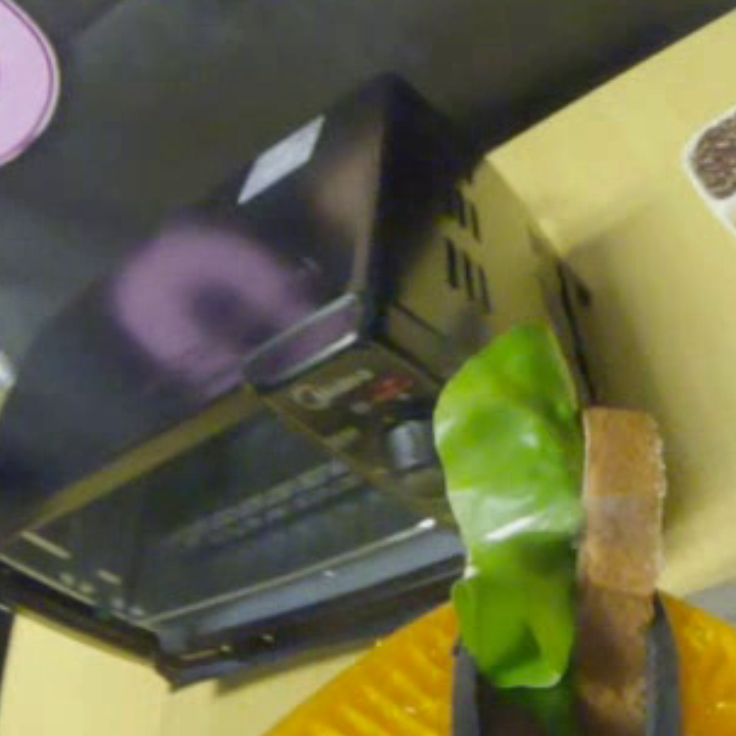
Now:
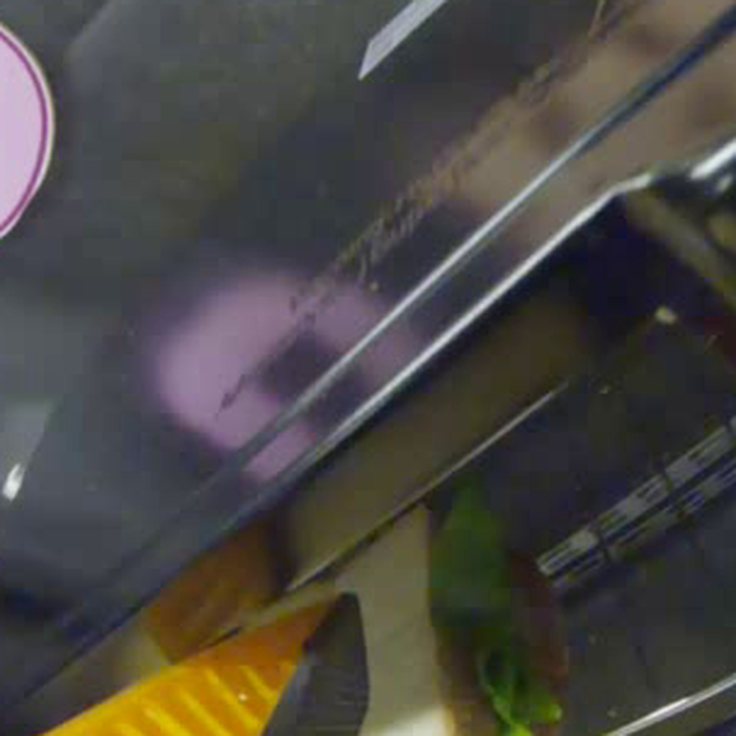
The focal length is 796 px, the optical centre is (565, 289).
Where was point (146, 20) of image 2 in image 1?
[138, 29]
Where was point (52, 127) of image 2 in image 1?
[56, 92]
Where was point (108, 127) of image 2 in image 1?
[98, 99]
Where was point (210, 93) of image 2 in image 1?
[177, 92]
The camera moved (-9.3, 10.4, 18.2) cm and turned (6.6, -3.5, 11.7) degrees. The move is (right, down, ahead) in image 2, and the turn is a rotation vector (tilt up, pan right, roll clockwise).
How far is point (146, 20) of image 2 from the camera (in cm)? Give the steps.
Same point in image 1: (138, 29)
Lens distortion: too large to triangulate
Estimated depth ≈ 48.0 cm
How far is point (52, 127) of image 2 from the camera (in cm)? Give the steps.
Same point in image 1: (56, 92)
Lens distortion: too large to triangulate
Estimated depth ≈ 50.8 cm
